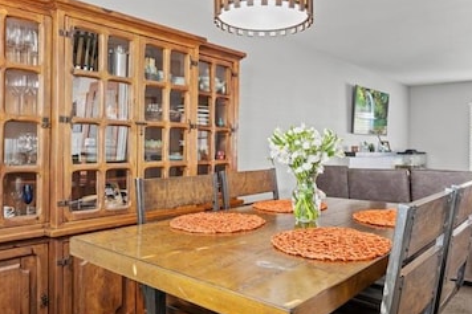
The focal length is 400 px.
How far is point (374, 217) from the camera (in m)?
1.992
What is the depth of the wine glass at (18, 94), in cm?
215.8
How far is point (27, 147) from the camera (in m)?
2.176
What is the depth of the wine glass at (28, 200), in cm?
218.0
